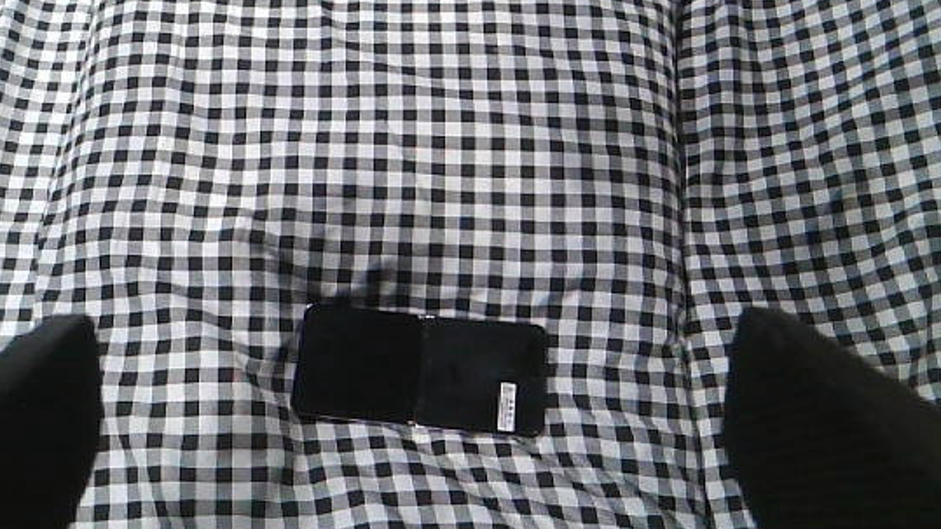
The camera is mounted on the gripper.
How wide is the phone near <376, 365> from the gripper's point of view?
About 0.072 metres

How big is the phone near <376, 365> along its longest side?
About 0.168 metres

